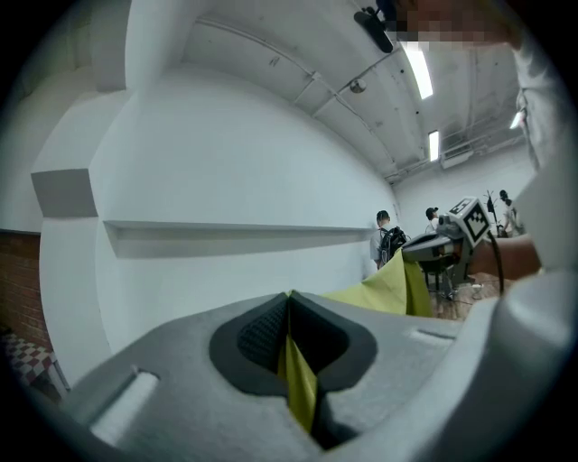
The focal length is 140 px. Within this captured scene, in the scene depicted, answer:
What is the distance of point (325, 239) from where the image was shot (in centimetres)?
129.9

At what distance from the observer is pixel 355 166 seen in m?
1.991

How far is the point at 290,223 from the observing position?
0.887 m

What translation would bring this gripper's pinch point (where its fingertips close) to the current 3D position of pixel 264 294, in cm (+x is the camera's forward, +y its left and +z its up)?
(71.2, 16.5, -37.4)

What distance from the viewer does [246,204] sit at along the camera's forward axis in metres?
0.734

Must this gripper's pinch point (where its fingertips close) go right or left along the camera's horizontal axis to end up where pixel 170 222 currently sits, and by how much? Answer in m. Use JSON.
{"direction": "left", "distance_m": 0.537}

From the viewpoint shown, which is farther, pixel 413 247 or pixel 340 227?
pixel 340 227

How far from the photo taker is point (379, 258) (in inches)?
54.66

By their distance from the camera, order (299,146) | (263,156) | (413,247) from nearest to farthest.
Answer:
(413,247) → (263,156) → (299,146)

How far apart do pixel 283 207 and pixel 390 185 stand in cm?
472.9

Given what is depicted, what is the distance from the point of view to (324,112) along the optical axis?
1544 millimetres

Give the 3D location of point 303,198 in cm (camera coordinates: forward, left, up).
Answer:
(102.9, -11.9, 23.5)

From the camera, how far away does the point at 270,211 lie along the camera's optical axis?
817mm

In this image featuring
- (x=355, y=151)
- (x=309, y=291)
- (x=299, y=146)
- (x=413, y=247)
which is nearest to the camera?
(x=413, y=247)

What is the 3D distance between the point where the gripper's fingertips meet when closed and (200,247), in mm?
754

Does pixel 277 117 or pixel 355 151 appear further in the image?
pixel 355 151

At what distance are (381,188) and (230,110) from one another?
330.8 centimetres

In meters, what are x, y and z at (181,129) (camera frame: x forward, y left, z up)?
(0.578, 0.631, 0.590)

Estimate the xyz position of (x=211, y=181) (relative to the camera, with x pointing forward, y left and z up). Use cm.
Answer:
(64.4, 40.4, 24.7)

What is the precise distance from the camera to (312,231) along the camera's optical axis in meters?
1.216

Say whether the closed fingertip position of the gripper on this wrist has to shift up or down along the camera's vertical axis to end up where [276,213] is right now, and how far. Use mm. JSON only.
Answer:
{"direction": "up", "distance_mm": 148}

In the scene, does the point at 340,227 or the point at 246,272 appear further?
the point at 340,227

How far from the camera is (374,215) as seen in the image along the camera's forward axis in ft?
6.321

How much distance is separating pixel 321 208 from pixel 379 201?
1989 mm

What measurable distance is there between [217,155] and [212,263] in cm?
62.2

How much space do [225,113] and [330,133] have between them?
1.571 meters

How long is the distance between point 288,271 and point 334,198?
0.836m
